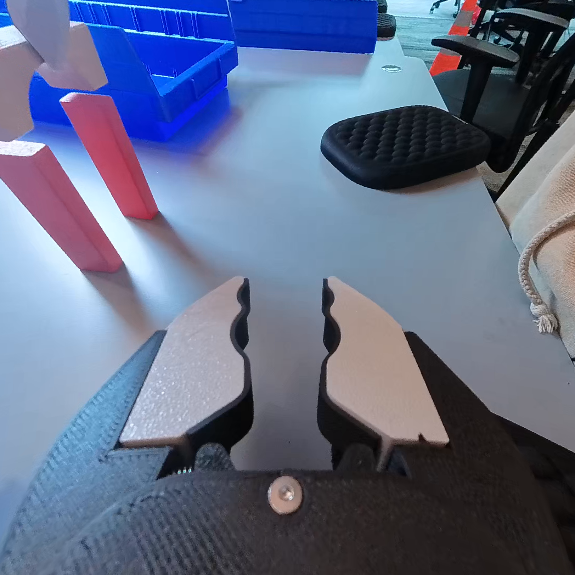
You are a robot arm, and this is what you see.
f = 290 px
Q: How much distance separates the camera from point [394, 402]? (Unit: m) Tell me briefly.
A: From where the picture was taken, point [394, 402] is about 0.069 m away.
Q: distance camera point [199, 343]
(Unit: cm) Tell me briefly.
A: Point [199, 343] lies at roughly 8.7 cm from the camera.
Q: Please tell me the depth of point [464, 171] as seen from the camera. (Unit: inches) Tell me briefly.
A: The camera is separated from point [464, 171] by 12.5 in.
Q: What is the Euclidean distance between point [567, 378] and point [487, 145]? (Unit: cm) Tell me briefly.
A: The segment joining point [567, 378] and point [487, 145] has a length of 25.9 cm.
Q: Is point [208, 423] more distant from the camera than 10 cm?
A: no
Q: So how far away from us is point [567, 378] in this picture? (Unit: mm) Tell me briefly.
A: From the viewpoint of this photo, point [567, 378] is 173 mm away.
